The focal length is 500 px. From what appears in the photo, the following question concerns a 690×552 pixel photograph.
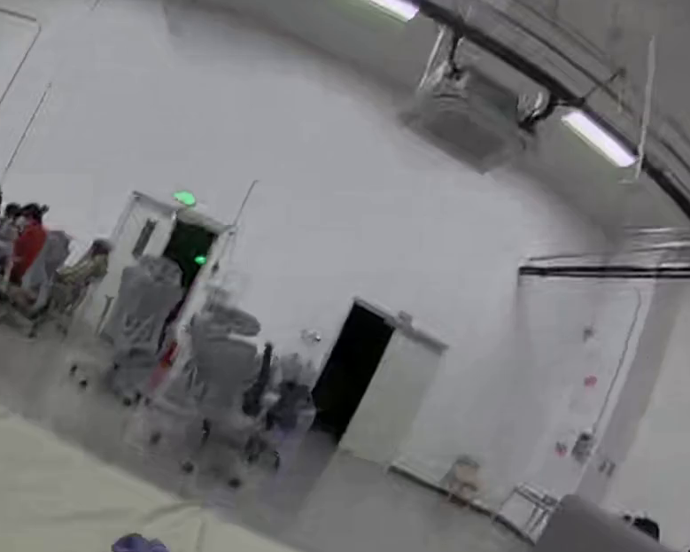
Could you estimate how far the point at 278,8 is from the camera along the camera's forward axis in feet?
22.419

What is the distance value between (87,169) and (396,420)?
595.1 centimetres

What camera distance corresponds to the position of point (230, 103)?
7181 millimetres

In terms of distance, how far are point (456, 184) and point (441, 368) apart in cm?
283.7

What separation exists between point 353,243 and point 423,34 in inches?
122.48

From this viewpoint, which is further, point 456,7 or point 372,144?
point 372,144

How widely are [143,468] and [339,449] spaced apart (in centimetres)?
487.5

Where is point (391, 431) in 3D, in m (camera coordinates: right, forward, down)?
(0.787, 7.612, 2.314)

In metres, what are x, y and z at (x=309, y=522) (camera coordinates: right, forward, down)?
(-0.162, 3.255, 1.690)

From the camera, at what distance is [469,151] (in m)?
4.648

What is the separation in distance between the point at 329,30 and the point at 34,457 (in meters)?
7.292

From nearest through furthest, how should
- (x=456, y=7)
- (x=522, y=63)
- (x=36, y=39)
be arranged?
1. (x=522, y=63)
2. (x=456, y=7)
3. (x=36, y=39)

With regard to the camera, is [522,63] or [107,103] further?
[107,103]

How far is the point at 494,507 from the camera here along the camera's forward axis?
8.092m

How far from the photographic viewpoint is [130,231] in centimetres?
667.0

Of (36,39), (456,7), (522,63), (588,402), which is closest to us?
(522,63)

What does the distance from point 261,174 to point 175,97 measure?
1.727m

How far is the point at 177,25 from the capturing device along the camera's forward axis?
702.0 cm

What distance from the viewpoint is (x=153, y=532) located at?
95.9 centimetres

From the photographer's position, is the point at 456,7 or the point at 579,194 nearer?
the point at 456,7

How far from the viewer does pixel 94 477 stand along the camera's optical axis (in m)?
1.068

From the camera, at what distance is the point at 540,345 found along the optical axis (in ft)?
27.553

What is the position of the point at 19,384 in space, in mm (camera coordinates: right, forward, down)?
(-2108, 2755, 703)
